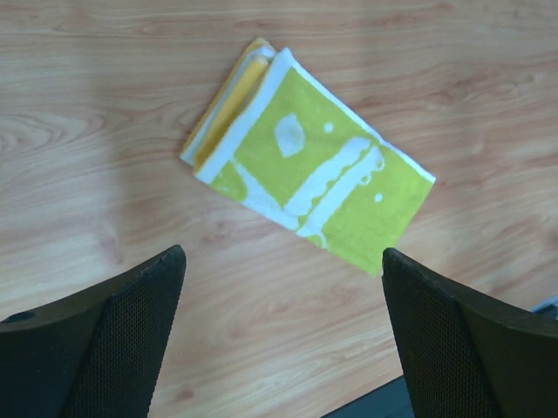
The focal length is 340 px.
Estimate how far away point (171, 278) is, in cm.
13.3
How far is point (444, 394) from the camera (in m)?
0.09
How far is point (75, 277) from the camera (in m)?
0.27
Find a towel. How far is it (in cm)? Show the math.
Pixel: (313, 165)
Edge pixels: (284, 227), (359, 117)
Size in pixels = sqrt((359 - 284)^2 + (227 - 117)^2) = 133 px
Physical size ≈ 12.8 cm
Depth = focal length * physical size / size in pixels = 340 * 12.8 / 133 = 32.7 cm
